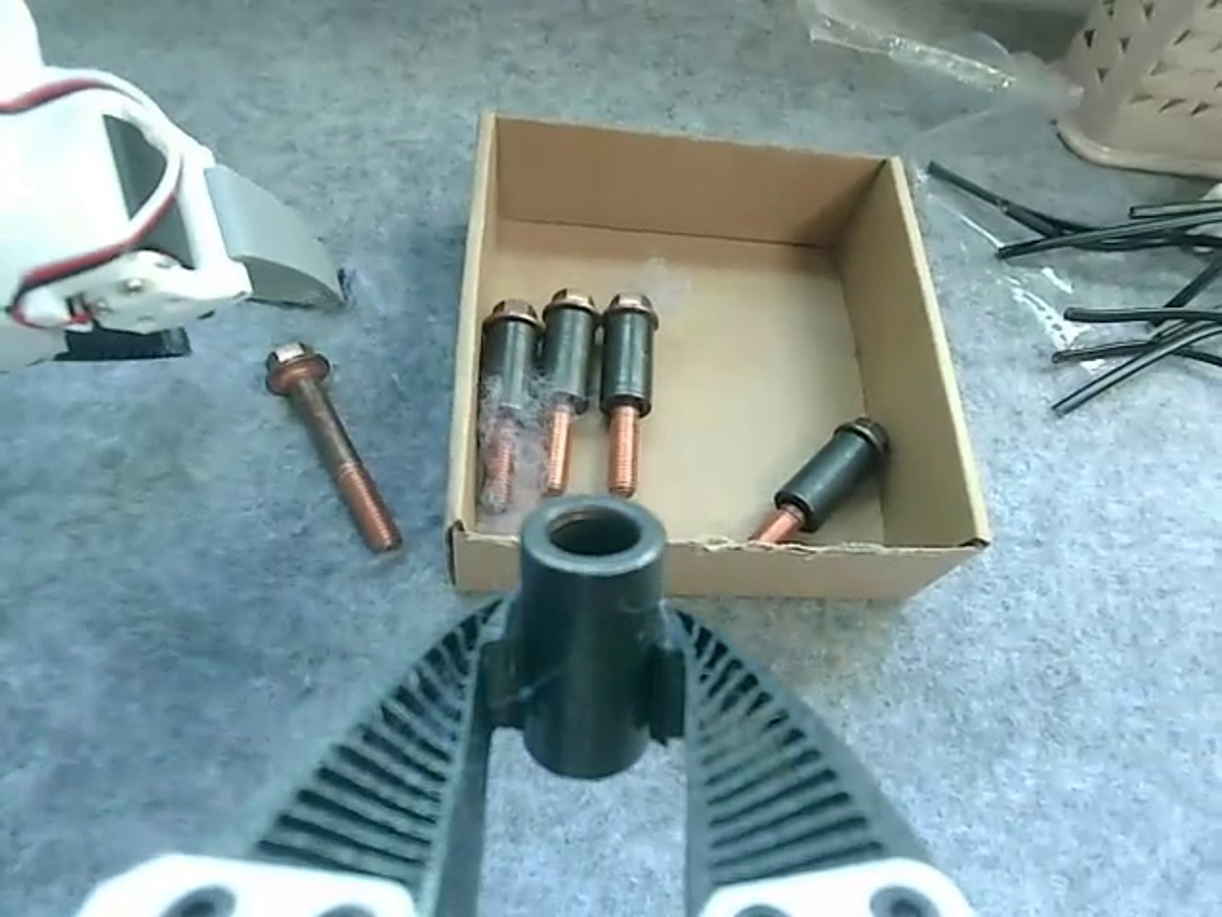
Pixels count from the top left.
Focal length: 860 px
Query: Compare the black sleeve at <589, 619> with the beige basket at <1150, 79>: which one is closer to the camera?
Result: The black sleeve is closer to the camera.
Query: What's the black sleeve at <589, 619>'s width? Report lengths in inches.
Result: The black sleeve at <589, 619>: about 0.9 inches.
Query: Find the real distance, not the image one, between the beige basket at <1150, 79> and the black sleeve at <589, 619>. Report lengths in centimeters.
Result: ~39.9 centimeters
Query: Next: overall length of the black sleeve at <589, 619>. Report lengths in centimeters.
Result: My estimate is 3.9 centimeters.
